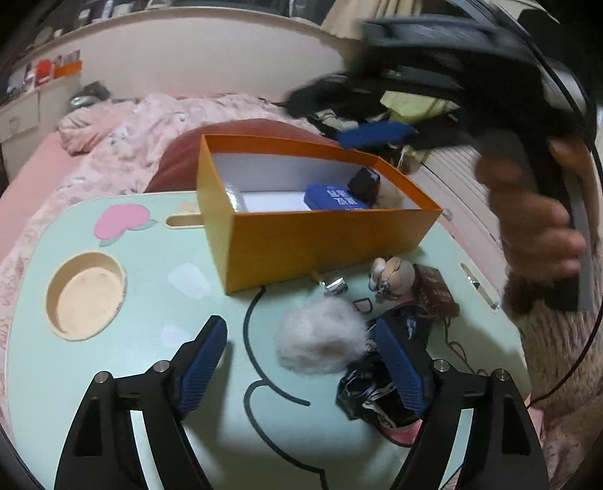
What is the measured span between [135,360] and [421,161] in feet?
4.117

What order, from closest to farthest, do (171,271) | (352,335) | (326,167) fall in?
(352,335) < (171,271) < (326,167)

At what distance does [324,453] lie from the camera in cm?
9.6

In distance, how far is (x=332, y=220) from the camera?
0.482ft

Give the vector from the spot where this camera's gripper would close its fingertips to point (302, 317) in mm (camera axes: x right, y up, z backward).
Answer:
(1, 1, 4)

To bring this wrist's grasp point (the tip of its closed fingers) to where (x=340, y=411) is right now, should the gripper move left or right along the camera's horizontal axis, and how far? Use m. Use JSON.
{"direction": "right", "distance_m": 0.024}

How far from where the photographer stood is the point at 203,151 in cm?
17.1

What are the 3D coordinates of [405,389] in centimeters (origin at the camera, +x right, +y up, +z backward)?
(4.0, -5.1, -7.2)

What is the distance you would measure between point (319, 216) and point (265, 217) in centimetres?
3.5

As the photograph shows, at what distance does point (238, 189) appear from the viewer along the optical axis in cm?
23.8

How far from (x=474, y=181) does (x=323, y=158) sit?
88.8cm

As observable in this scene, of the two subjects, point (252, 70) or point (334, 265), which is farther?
point (252, 70)

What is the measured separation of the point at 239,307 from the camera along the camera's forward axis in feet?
0.500

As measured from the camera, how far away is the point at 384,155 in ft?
3.329

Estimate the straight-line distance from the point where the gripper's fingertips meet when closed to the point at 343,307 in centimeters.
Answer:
2.5

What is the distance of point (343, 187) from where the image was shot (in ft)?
0.925

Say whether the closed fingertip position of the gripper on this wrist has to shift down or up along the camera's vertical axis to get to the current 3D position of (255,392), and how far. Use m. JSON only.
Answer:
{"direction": "down", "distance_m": 0.043}

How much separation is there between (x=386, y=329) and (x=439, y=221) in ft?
2.917

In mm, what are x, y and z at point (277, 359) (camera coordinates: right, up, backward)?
(-14, -64, -134)

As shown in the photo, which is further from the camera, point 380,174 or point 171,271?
point 380,174

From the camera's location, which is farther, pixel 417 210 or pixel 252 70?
pixel 252 70

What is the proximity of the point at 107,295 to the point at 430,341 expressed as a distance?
0.266m

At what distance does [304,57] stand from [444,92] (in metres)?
1.322

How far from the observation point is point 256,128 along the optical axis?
0.285 meters

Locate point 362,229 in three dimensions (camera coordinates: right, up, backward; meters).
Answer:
(0.047, 0.021, -0.172)

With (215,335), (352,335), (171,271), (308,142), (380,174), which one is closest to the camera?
(215,335)

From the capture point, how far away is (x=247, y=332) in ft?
0.463
